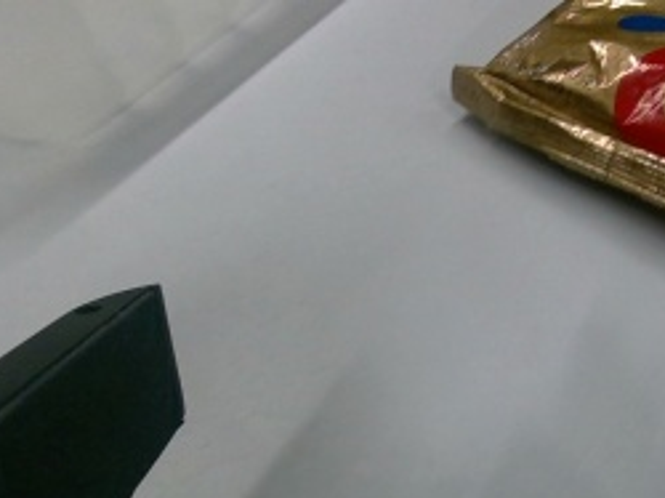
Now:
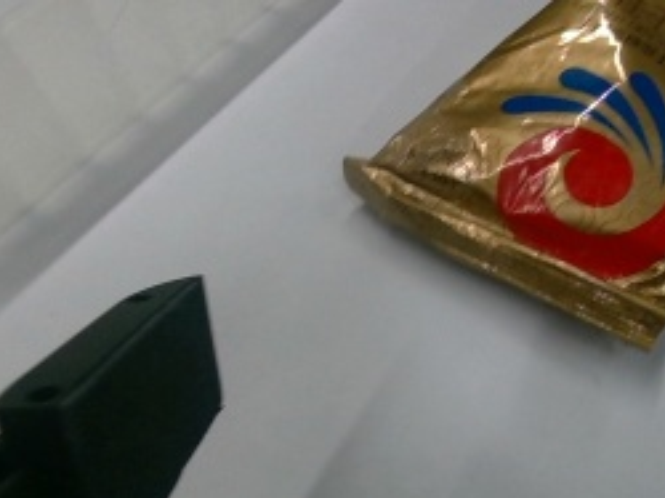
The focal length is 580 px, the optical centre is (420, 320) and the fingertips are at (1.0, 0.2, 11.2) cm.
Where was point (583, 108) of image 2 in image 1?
out of view
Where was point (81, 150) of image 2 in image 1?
[179, 52]
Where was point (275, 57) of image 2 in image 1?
out of view
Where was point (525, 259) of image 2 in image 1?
[643, 165]
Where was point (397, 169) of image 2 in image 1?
[510, 77]
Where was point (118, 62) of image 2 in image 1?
out of view
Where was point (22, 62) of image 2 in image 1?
out of view
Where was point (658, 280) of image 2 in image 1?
out of view
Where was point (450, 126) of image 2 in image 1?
[566, 38]
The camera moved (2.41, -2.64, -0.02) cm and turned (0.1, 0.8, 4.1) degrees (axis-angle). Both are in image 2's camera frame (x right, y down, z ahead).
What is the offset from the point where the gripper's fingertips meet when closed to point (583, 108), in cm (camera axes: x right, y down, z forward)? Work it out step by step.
In image 1: out of view, so can't triangulate
Depth by eye ≈ 15.0 cm
Right of the camera = (x - centre x) × depth / focal length = (583 - 420) × 15.0 / 580 = 4.2 cm
Down from the camera = (y - centre y) × depth / focal length = (108 - 320) × 15.0 / 580 = -5.5 cm
Offset = (right, down, depth) - fingertips = (4.2, -5.5, 15.0) - (1.0, 0.2, 11.2) = (3.2, -5.7, 3.8) cm
Would closing now pinch that exact spot? no
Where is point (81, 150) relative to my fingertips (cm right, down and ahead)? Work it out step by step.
In image 1: (179, 52)
Lens distortion: small
Corrected for the turn = (179, 52) rotated by (-0.1, -0.8, -4.1) degrees = (151, 70)
Parallax in y = 70 - 150 = -80 px
Pixels from centre = 70 - 320 = -250 px
Depth = (focal length × move down - pixels from centre × move ahead) / parallax = (580 × (-2.64) - (-250) × (-0.02)) / (-80) = (-1531.2 - 5) / (-80) = -1536.2 / (-80) = 19.2 cm
Right of the camera ≈ -11.4 cm
Down from the camera ≈ -5.7 cm
Offset = (right, down, depth) - fingertips = (-11.4, -5.7, 19.2) - (1.0, 0.2, 11.2) = (-12.4, -5.9, 8.0) cm
Would closing now pinch that exact spot? no
